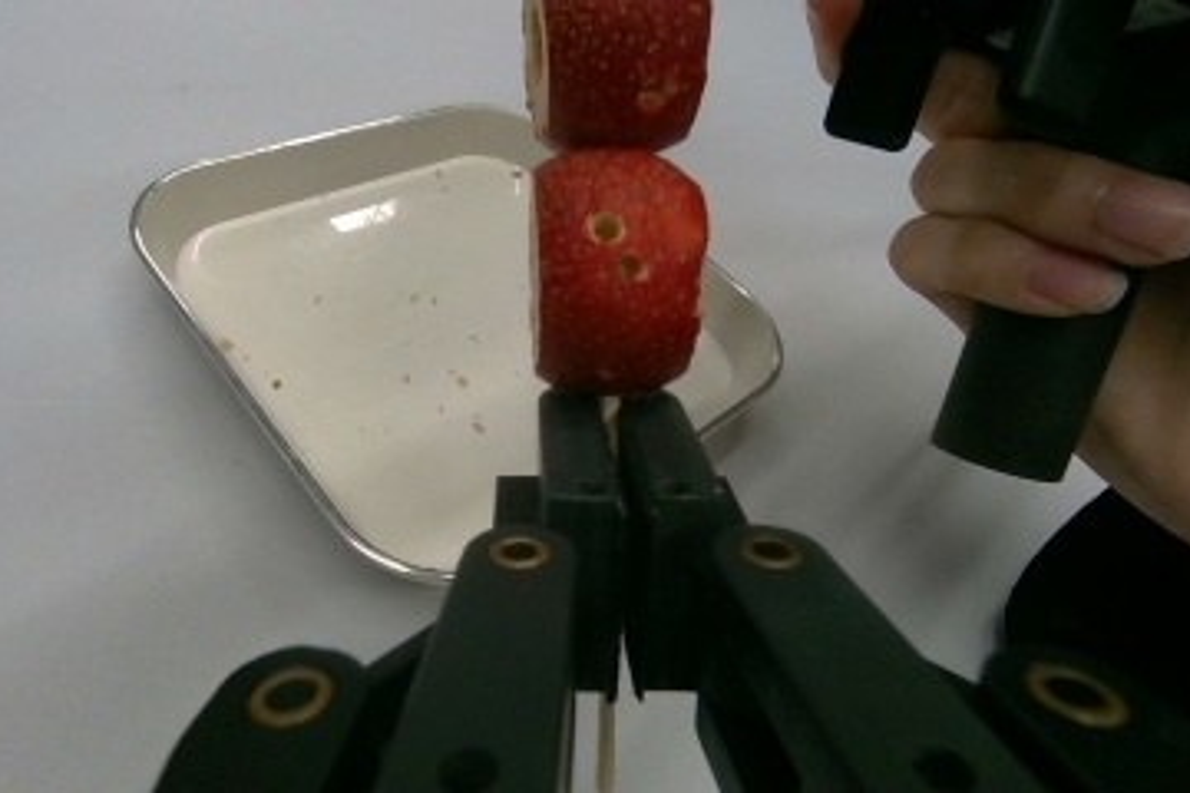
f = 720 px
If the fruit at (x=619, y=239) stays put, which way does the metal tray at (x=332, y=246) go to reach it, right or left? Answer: Right
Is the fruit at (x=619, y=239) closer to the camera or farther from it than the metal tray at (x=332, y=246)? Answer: Closer
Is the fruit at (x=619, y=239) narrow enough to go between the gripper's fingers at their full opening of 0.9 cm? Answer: No
